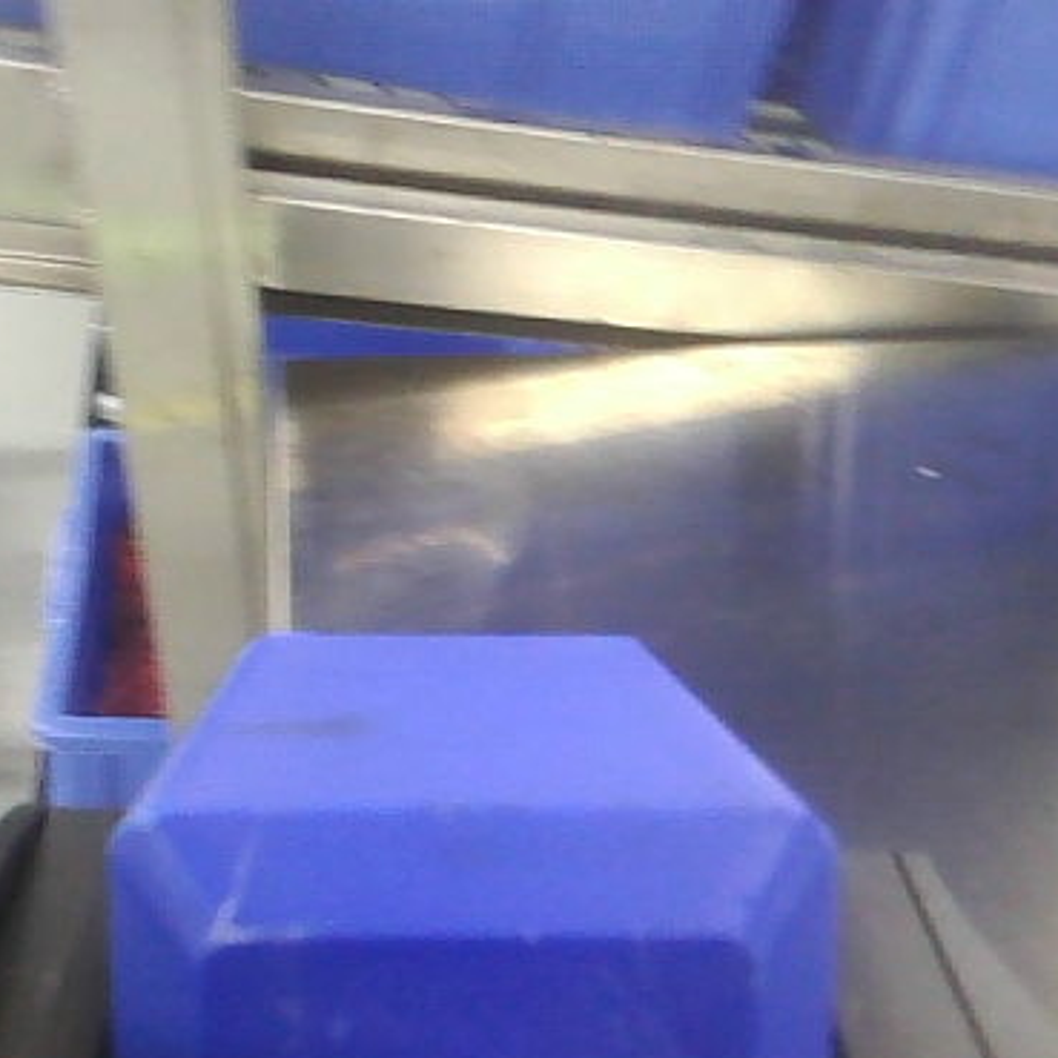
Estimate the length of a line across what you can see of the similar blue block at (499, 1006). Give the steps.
Actual span: about 4.2 cm
Opposite edges: (116, 1006), (830, 1006)
Span in the image = 830 - 116 = 714 px
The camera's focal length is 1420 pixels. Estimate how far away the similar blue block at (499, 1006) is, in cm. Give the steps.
Depth = focal length * actual span / span in the image = 1420 * 4.2 / 714 = 8.4 cm
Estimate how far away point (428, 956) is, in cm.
7.5
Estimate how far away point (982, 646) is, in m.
0.480
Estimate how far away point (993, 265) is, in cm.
67.8
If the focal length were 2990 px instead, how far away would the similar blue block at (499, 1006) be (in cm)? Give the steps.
Depth = focal length * actual span / span in the image = 2990 * 4.2 / 714 = 17.6 cm
